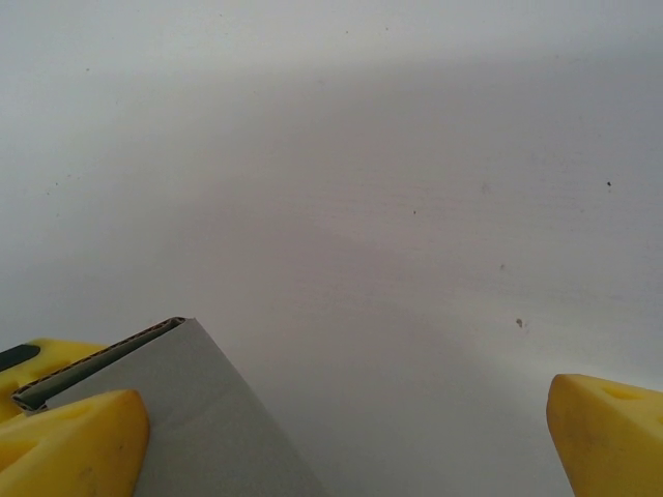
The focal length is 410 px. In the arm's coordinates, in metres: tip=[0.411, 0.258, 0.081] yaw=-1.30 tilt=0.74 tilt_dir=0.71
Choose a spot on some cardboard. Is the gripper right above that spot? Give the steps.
Cardboard: pixel (192, 409)
Going straight down, the gripper lands at: (399, 372)
Offset right in the image ≈ -0.042 m
Offset up in the image ≈ -0.005 m
Image right, in the arm's axes = (cos(yaw), sin(yaw)) = (cos(-1.30), sin(-1.30)) = (0.267, -0.964)
Image up, in the arm's axes = (-sin(yaw), cos(yaw)) = (0.964, 0.267)
Move = offset right × image right + offset up × image up = -0.042 × (0.267, -0.964) + (-0.005) × (0.964, 0.267) = (-0.016, 0.039) m
Goal = tip + move = (0.411, 0.258) + (-0.016, 0.039) = (0.395, 0.297) m
Distance to move = √((-0.016)² + 0.039²) = 0.042 m
Lined up (within 0.02 m)? 0.042 ≥ 0.02, so no
